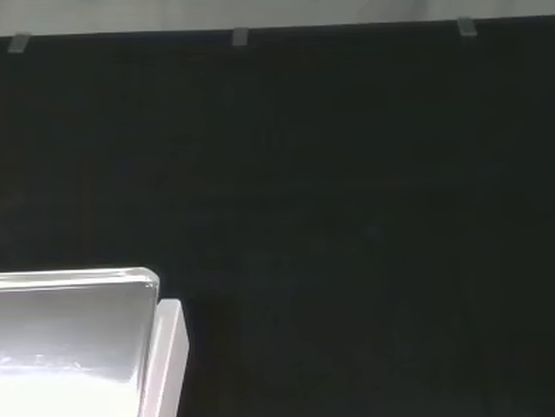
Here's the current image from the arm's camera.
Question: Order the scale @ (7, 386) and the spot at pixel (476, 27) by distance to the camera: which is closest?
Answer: It looks like the scale @ (7, 386) is nearer.

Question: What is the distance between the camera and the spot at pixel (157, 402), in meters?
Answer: It's roughly 0.552 meters from the lens.

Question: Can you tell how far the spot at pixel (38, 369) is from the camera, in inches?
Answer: The depth is 22.2 inches.

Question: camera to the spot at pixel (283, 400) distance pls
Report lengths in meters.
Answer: The spot at pixel (283, 400) sits about 0.611 meters away.

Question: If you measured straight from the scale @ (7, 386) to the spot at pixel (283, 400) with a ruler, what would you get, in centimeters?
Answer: Looks like 18.6 centimeters.

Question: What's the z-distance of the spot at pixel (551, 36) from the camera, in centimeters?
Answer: Somewhere near 101.5 centimeters.

